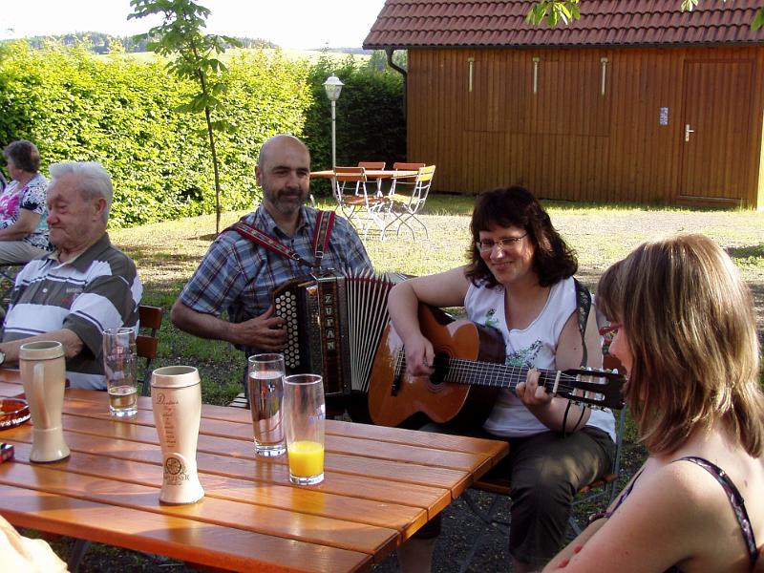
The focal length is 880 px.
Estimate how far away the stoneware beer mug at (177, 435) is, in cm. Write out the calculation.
Edge pixels: (175, 365), (178, 504)
True span ≈ 32.0 cm
Span in pixels = √((178 - 175)² + (504 - 365)²) = 139 px
Distance from the camera = focal length × true span / span in pixels = 880 × 32.0 / 139 = 202.6 cm
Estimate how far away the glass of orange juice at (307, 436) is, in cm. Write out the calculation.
Edge pixels: (304, 374), (304, 485)
True span ≈ 27.2 cm
Span in pixels = 485 - 374 = 111 px
Distance from the camera = focal length × true span / span in pixels = 880 × 27.2 / 111 = 215.6 cm
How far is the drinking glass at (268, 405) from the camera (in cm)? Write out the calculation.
Edge pixels: (265, 353), (266, 457)
True span ≈ 27.5 cm
Span in pixels = √((266 - 265)² + (457 - 353)²) = 104 px
Distance from the camera = focal length × true span / span in pixels = 880 × 27.5 / 104 = 232.7 cm
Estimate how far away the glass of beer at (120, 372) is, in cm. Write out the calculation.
Edge pixels: (118, 328), (121, 418)
True span ≈ 27.9 cm
Span in pixels = √((121 - 118)² + (418 - 328)²) = 90 px
Distance from the camera = focal length × true span / span in pixels = 880 × 27.9 / 90 = 272.8 cm
